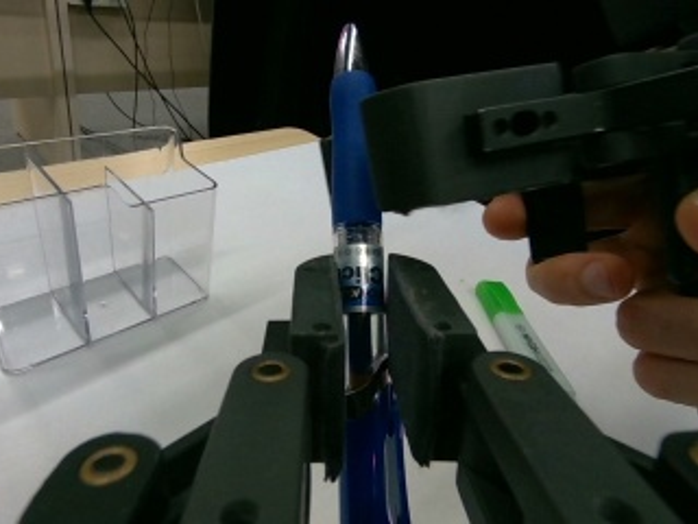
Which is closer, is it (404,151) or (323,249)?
(404,151)

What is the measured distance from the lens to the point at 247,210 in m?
0.433

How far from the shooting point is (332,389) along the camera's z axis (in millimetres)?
71

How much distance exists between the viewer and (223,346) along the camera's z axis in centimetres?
29.1

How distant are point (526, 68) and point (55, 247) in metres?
0.218

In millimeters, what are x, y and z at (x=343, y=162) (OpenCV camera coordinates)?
(-1, -20, 96)

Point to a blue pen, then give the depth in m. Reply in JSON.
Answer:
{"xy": [354, 206], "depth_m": 0.094}

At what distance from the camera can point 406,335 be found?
8.0 centimetres

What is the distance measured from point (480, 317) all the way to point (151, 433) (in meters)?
0.247

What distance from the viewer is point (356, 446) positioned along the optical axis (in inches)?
3.44

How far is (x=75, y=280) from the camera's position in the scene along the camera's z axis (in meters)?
0.237

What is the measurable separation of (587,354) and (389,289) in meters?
0.326

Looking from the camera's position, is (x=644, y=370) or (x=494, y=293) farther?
(x=494, y=293)

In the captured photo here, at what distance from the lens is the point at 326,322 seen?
0.245ft

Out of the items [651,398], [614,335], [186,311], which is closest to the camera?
[186,311]

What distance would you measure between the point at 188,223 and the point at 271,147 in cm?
36.7

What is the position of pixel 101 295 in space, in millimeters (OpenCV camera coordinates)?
(-137, 19, 254)

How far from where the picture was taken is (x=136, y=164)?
0.290m
